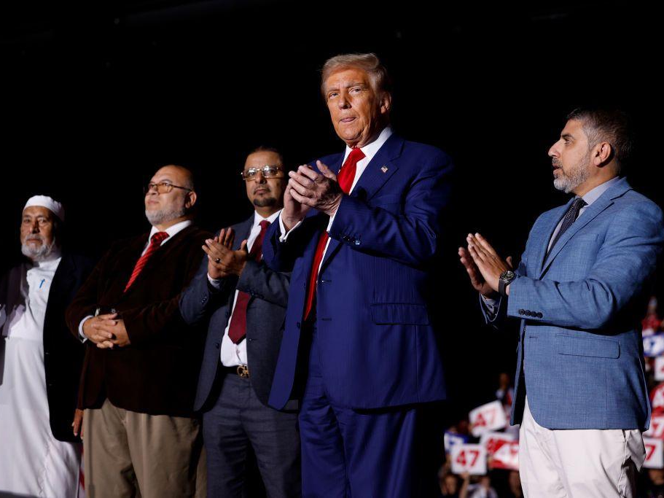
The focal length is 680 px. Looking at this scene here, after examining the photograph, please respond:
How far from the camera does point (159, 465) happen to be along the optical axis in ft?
9.10

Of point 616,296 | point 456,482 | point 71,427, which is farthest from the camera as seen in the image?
point 456,482

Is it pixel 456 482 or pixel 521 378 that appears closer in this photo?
pixel 521 378

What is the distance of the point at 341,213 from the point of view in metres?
1.86

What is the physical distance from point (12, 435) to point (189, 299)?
4.27ft

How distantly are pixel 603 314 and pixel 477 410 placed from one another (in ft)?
17.6

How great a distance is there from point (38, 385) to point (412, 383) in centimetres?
219

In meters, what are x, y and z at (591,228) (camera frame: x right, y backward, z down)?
(0.74, -1.95, -0.06)

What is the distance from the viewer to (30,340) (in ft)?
10.8

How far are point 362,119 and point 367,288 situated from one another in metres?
0.55

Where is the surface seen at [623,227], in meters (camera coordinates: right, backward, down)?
(0.80, -1.87, -0.06)

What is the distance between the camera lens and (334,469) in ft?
6.44

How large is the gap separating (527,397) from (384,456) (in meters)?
0.45

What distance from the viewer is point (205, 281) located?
2.69 meters

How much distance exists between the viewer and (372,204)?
202 cm

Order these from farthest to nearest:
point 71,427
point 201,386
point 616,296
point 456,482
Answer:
point 456,482
point 71,427
point 201,386
point 616,296

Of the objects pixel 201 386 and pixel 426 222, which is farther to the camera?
pixel 201 386

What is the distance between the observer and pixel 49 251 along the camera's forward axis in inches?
136

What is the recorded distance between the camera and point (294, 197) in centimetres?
193

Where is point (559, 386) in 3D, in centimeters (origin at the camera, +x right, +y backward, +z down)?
(62, -187, 38)

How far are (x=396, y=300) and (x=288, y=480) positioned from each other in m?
0.98

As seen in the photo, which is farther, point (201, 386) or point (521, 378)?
point (201, 386)

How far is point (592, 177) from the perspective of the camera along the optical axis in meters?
2.05
